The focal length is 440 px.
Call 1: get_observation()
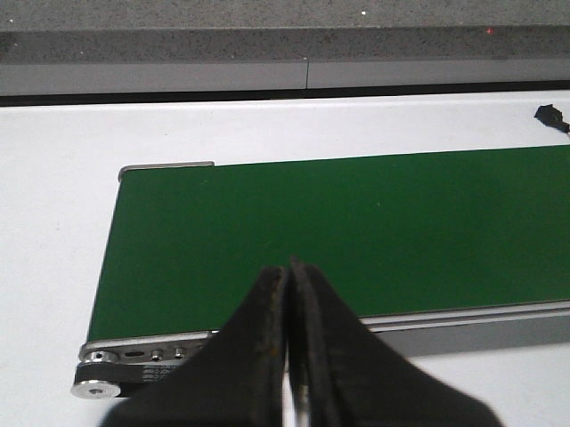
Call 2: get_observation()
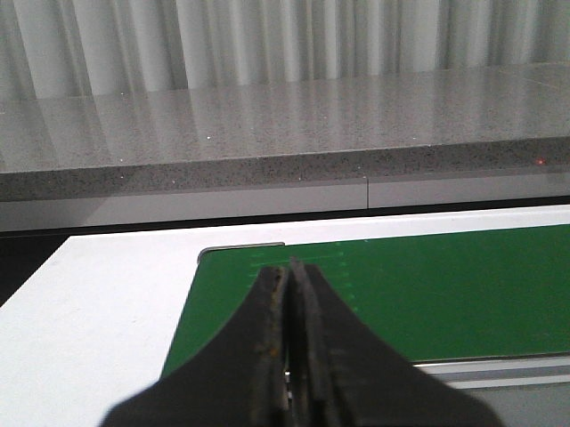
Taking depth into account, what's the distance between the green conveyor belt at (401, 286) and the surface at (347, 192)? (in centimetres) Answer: It comes to 26.7 cm.
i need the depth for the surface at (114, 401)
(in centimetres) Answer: 33.8 cm or so.
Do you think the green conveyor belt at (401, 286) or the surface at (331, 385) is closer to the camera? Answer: The surface at (331, 385).
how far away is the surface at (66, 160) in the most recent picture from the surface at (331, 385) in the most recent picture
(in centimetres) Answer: Around 63.4 cm, point to point.
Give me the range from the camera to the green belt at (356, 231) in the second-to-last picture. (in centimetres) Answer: The green belt at (356, 231) in the second-to-last picture sits about 33.2 cm away.
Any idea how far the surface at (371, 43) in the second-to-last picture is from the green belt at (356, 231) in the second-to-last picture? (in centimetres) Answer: approx 27.2 cm
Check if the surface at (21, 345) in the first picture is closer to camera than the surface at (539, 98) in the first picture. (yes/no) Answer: Yes.
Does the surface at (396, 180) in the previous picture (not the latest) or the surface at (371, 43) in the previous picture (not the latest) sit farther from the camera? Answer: The surface at (371, 43) in the previous picture (not the latest).
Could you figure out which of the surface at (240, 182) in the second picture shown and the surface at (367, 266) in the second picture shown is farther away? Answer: the surface at (240, 182) in the second picture shown
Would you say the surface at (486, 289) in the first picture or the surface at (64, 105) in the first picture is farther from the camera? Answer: It would be the surface at (64, 105) in the first picture.
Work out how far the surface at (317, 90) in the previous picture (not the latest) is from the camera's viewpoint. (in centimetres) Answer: Roughly 56.3 cm.
